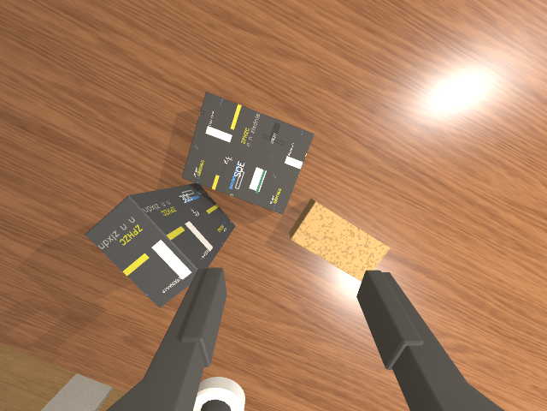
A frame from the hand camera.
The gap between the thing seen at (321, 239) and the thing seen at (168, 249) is 7.7 centimeters.
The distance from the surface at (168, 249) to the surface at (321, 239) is 18.0 centimeters.
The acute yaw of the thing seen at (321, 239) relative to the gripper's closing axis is 30 degrees.
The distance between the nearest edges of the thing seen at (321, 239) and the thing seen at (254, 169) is 2.7 centimeters.
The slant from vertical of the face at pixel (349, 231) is 90 degrees.
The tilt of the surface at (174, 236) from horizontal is 89 degrees.
